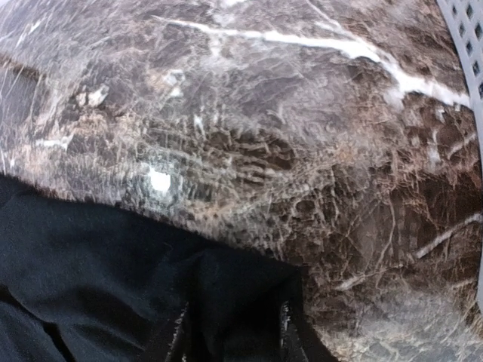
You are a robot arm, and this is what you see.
Project the fingertip-to-black cloth at [98, 278] vector onto the approach axis: how long is it?
Answer: 1.8 cm.
Lateral shift needed to align the end effector with the black cloth at [98, 278]?
Answer: Left by 6.9 cm.
